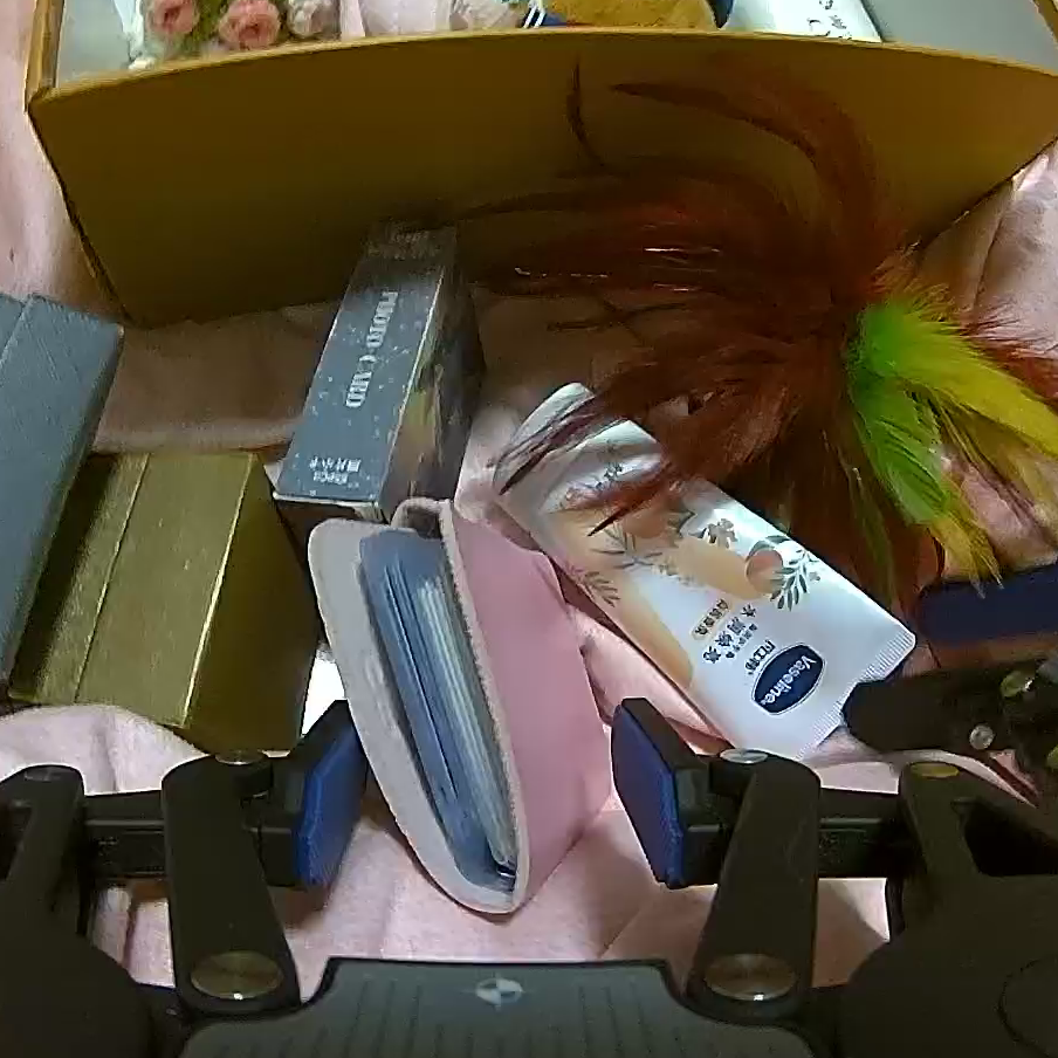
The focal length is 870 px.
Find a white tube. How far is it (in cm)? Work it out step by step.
Position in the image: (709, 579)
Edge pixels: (537, 467), (843, 704)
Apparent size = √((843 − 537)² + (704 − 467)²) = 387 px
True size ≈ 9.6 cm
Distance = focal length × true size / apparent size = 870 × 9.6 / 387 = 21.6 cm
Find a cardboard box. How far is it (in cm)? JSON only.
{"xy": [551, 155], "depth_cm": 20.2}
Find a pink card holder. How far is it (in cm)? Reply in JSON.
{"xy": [469, 703], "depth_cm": 14.3}
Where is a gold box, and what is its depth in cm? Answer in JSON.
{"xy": [165, 598], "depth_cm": 16.0}
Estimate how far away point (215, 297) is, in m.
0.235
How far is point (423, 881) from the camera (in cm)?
13.8
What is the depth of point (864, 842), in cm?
9.0
